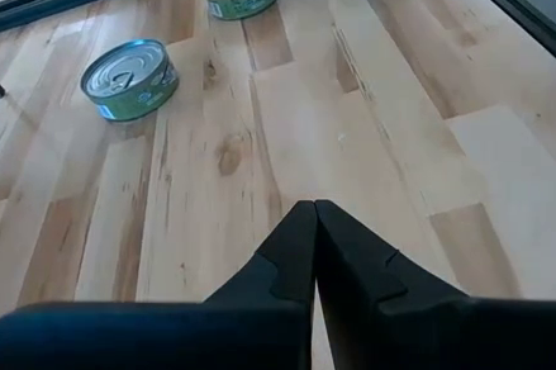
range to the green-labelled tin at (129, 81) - 36.7 cm
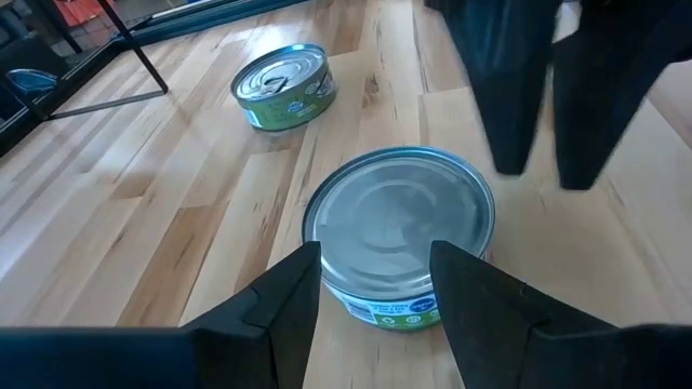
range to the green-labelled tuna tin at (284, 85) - 27.4 cm
